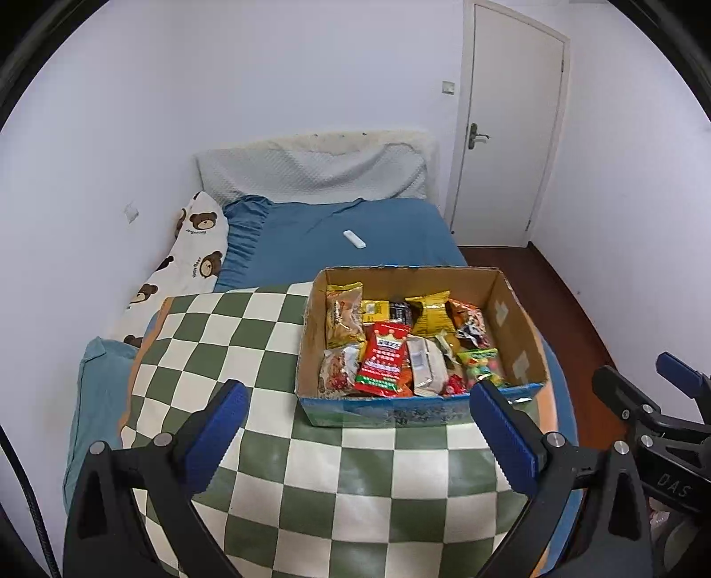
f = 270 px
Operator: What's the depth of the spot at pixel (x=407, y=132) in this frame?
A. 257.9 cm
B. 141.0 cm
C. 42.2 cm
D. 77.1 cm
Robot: B
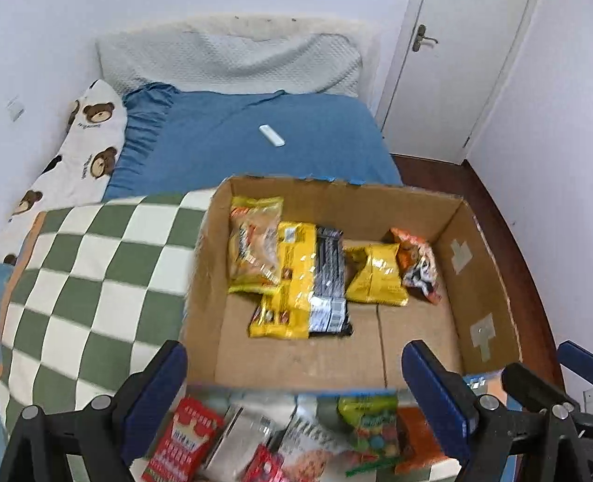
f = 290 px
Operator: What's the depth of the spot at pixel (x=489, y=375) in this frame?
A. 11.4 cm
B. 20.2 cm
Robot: B
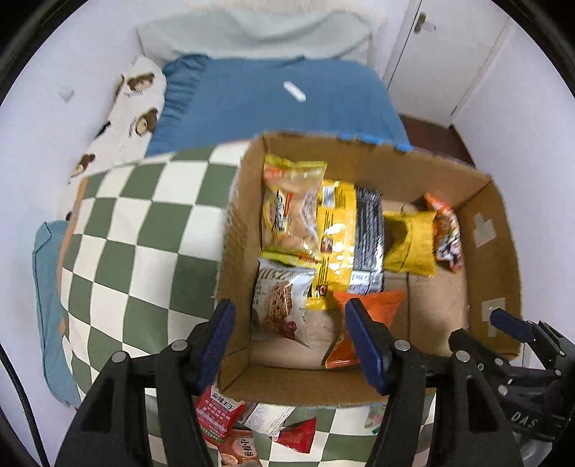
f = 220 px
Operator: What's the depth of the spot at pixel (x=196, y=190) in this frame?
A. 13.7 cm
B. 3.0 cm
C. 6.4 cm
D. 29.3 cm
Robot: D
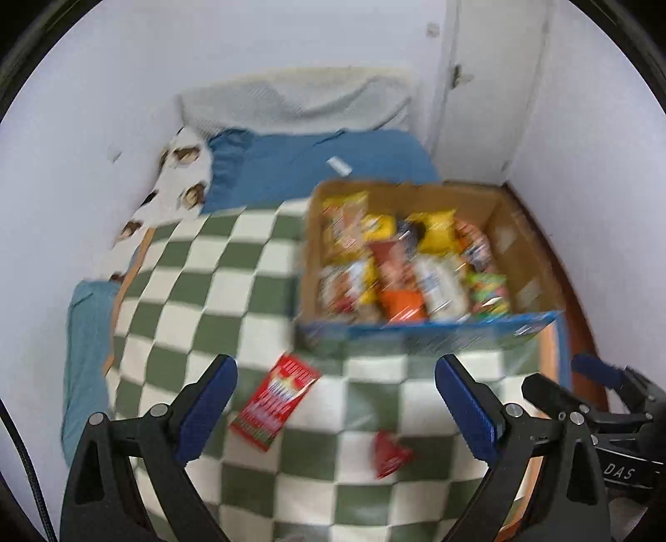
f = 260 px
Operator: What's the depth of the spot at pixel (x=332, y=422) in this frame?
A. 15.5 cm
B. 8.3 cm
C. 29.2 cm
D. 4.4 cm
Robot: C
